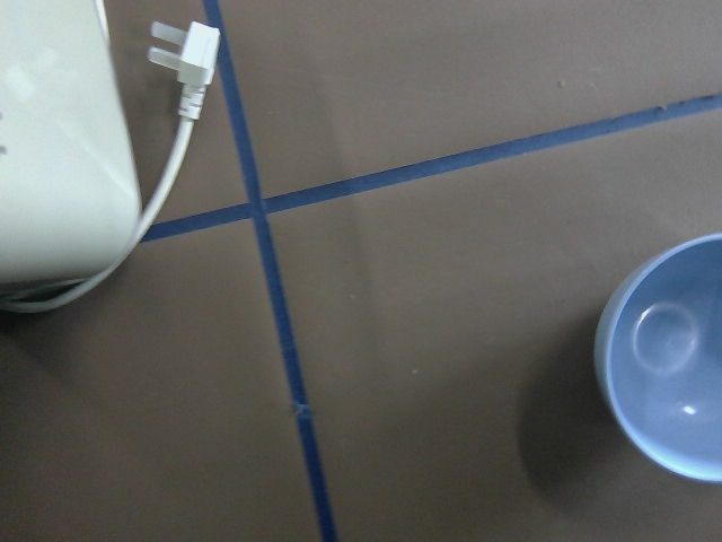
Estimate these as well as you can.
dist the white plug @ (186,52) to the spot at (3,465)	29.2 cm
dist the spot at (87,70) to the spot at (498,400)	31.1 cm
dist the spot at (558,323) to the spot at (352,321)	13.4 cm
